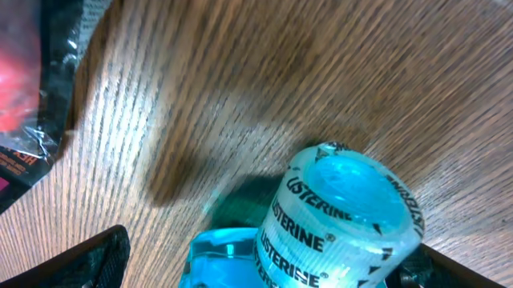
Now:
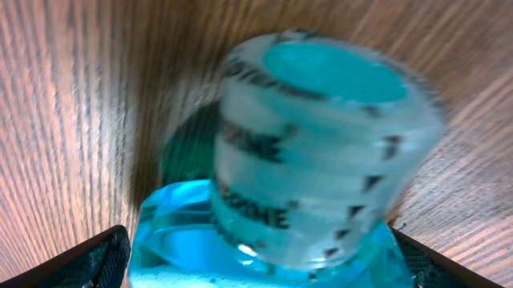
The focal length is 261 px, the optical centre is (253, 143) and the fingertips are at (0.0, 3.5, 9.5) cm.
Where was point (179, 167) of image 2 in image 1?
[219, 213]
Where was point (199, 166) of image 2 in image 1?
[236, 214]
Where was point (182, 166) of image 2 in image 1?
[221, 212]
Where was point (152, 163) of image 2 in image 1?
[198, 208]
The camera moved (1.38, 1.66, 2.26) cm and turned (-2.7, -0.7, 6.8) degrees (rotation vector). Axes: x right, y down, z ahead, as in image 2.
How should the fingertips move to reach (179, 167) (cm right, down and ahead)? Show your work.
In image 1: (219, 213)
Lens distortion: small
Corrected for the turn = (219, 213) rotated by (2.7, 0.7, -6.8) degrees = (230, 203)
Shift in x = 230 − 179 = 51 px
Pixels from centre = 230 − 253 = -23 px
Depth = (focal length × move right − pixels from centre × move ahead) / shift = (261 × 1.38 − (-23) × 2.26) / 51 = (360.18 − (-51.98)) / 51 = 412.16 / 51 = 8.1 cm
Right of the camera = (x − centre x) × depth / focal length = (179 − 253) × 8.1 / 261 = -2.3 cm
Down from the camera = (y − centre y) × depth / focal length = (167 − 143) × 8.1 / 261 = 0.7 cm
From the fingertips = (right, down, depth) − fingertips = (-2.3, 0.7, 8.1) − (0.0, 3.5, 9.5) = (-2.3, -2.8, -1.4) cm
Between the fingers? no
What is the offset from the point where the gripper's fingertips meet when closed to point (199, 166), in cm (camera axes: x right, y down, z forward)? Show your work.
In image 1: (236, 214)
Lens distortion: small
Corrected for the turn = (236, 214) rotated by (2.7, 0.7, -6.8) degrees = (247, 202)
Shift in x = 247 − 199 = 48 px
Pixels from centre = 247 − 253 = -6 px
Depth = (focal length × move right − pixels from centre × move ahead) / shift = (261 × 1.38 − (-6) × 2.26) / 48 = (360.18 − (-13.56)) / 48 = 373.74 / 48 = 7.8 cm
Right of the camera = (x − centre x) × depth / focal length = (199 − 253) × 7.8 / 261 = -1.6 cm
Down from the camera = (y − centre y) × depth / focal length = (166 − 143) × 7.8 / 261 = 0.7 cm
From the fingertips = (right, down, depth) − fingertips = (-1.6, 0.7, 7.8) − (0.0, 3.5, 9.5) = (-1.6, -2.8, -1.7) cm
Between the fingers? no
